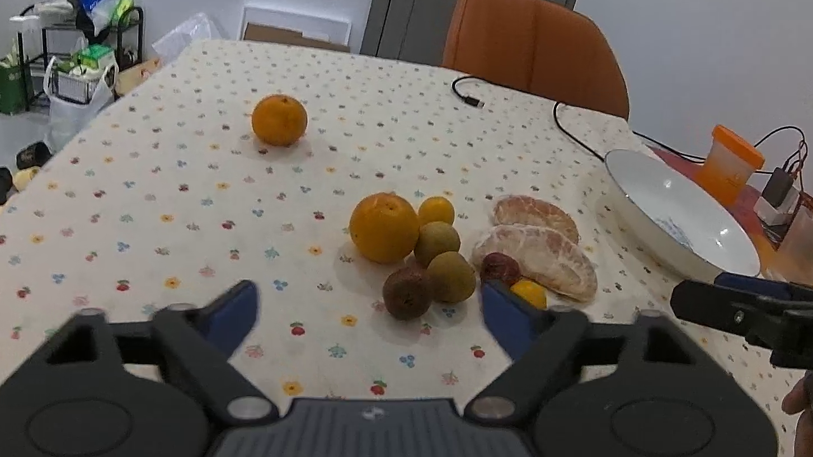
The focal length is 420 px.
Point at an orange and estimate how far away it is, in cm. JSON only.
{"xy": [384, 227], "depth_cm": 21.8}
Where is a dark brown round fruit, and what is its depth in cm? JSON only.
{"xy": [409, 290], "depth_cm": 19.5}
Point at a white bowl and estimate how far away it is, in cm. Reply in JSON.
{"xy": [673, 216], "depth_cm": 37.0}
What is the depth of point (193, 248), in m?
0.207
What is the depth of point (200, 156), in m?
0.279
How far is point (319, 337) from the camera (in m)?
0.182
